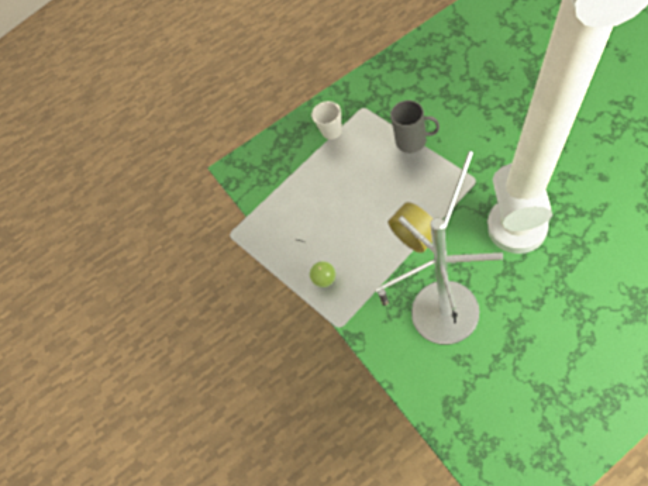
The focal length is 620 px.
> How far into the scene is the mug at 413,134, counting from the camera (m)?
1.52 meters
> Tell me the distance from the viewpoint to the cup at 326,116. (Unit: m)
1.65 meters
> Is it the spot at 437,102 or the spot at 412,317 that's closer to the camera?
the spot at 412,317
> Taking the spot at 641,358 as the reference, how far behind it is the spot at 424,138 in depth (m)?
0.34 meters
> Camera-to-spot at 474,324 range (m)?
1.32 meters
